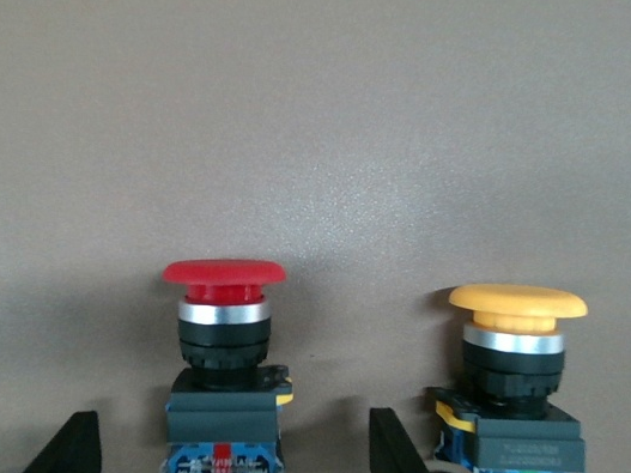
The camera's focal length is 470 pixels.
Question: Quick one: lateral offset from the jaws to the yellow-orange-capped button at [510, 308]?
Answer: 8.1 centimeters to the right

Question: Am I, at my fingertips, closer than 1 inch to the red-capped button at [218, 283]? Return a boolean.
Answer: false

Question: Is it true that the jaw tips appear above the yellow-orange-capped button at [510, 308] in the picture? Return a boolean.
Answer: false

